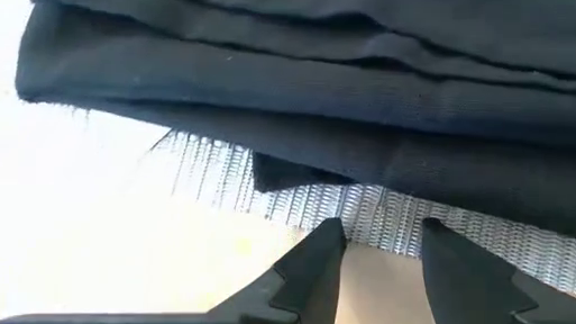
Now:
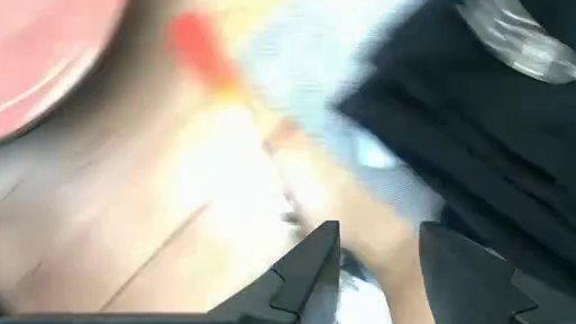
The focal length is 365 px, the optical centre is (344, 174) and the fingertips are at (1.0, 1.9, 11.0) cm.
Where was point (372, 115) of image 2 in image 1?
[56, 75]
